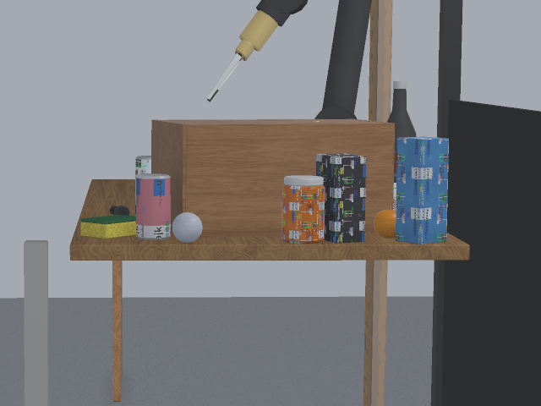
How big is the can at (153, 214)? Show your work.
Real span: about 12.6 cm
Edges: (153, 173), (153, 239)
Apparent span = 239 - 173 = 66 px
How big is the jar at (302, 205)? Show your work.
Real span: about 12.9 cm
Edges: (302, 244), (303, 175)
Apparent span = sqrt((303 - 302)^2 + (244 - 175)^2) = 69 px
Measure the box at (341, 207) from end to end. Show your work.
Real span: about 16.7 cm
Edges: (341, 154), (341, 242)
Apparent span = 242 - 154 = 88 px
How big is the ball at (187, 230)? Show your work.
Real span: about 5.5 cm
Edges: (187, 212), (187, 242)
Apparent span = 242 - 212 = 30 px
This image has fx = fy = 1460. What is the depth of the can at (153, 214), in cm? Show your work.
Distance = focal length * real span / apparent span = 1460 * 12.6 / 66 = 278.7 cm
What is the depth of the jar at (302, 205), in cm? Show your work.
Distance = focal length * real span / apparent span = 1460 * 12.9 / 69 = 273.0 cm
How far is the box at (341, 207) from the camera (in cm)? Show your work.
Distance = focal length * real span / apparent span = 1460 * 16.7 / 88 = 277.1 cm
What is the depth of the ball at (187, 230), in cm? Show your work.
Distance = focal length * real span / apparent span = 1460 * 5.5 / 30 = 267.7 cm
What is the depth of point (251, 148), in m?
2.837
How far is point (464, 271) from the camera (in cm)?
402.0
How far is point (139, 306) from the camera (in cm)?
721.6
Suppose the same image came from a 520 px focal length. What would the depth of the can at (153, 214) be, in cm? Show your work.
Distance = focal length * real span / apparent span = 520 * 12.6 / 66 = 99.3 cm
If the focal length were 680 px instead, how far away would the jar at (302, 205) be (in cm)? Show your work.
Distance = focal length * real span / apparent span = 680 * 12.9 / 69 = 127.1 cm
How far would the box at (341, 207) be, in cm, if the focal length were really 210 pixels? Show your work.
Distance = focal length * real span / apparent span = 210 * 16.7 / 88 = 39.9 cm
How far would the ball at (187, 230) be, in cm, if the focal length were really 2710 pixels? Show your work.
Distance = focal length * real span / apparent span = 2710 * 5.5 / 30 = 496.8 cm
